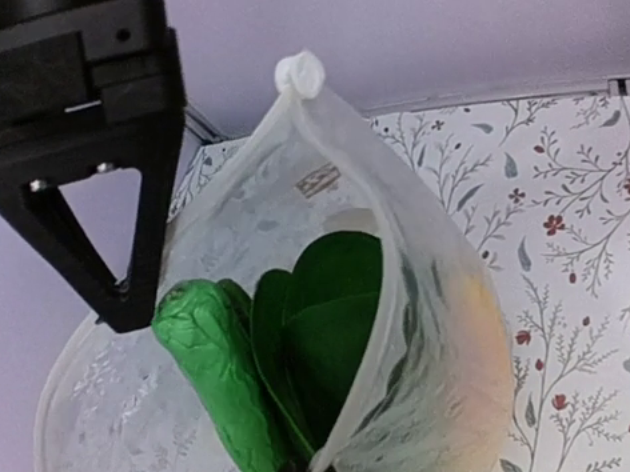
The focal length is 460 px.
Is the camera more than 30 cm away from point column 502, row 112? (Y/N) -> Y
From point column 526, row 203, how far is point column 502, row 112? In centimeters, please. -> About 11.5 cm
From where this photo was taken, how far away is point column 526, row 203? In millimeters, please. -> About 362 mm
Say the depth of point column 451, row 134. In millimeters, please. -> About 447 mm
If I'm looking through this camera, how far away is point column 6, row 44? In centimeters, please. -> About 7.6 cm
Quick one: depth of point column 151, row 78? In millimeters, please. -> About 92 mm
